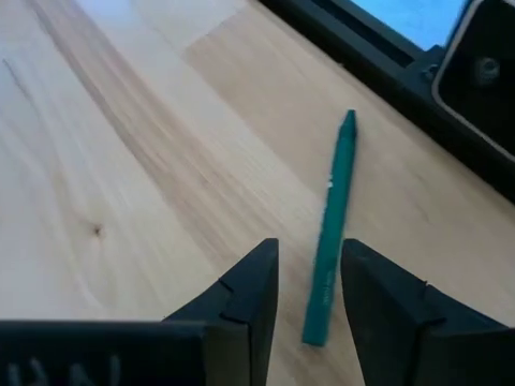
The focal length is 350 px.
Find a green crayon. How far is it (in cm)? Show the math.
Location: (329, 235)
Opposite edges: (313, 345), (351, 109)
Size in pixels = sqrt((351 - 313)**2 + (345 - 109)**2) = 239 px
Actual size ~ 8.9 cm
Distance = focal length * actual size / size in pixels = 350 * 8.9 / 239 = 13.0 cm
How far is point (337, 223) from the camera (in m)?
0.12
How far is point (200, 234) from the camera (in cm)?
13.4
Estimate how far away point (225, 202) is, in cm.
13.7
